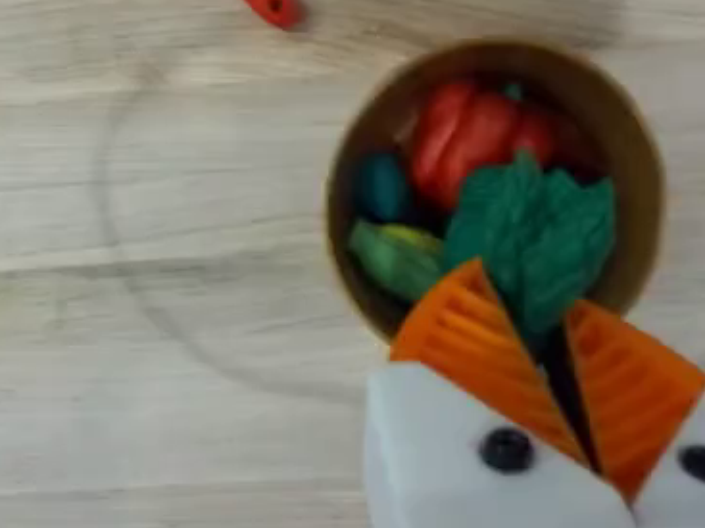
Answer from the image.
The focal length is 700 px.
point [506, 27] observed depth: 36.3 centimetres.
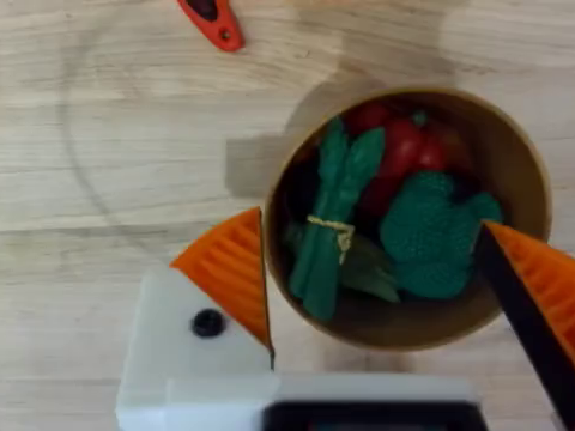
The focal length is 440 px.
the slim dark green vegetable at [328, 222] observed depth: 21.9 centimetres.
